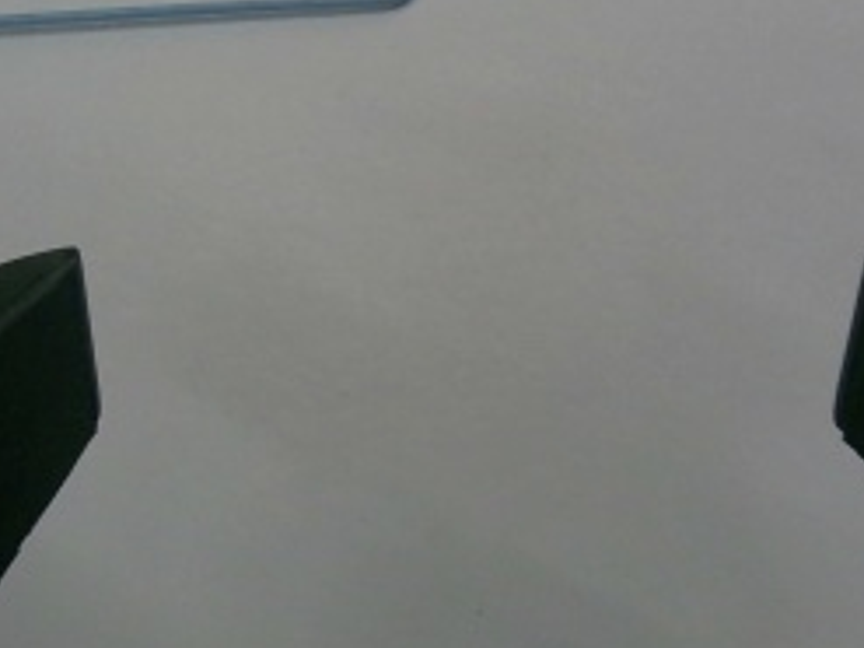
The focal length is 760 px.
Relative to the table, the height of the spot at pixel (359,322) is 0.0cm.
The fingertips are 8.7cm off the table.
